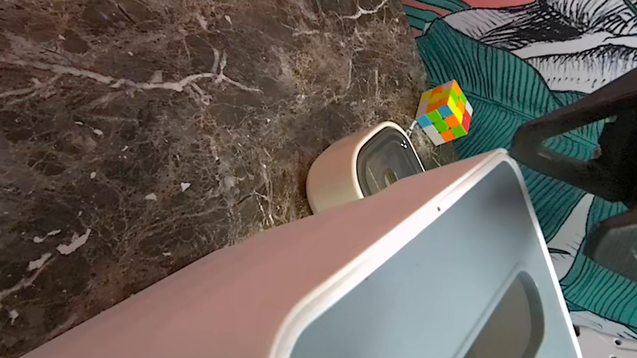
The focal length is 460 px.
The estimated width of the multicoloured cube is seven centimetres.
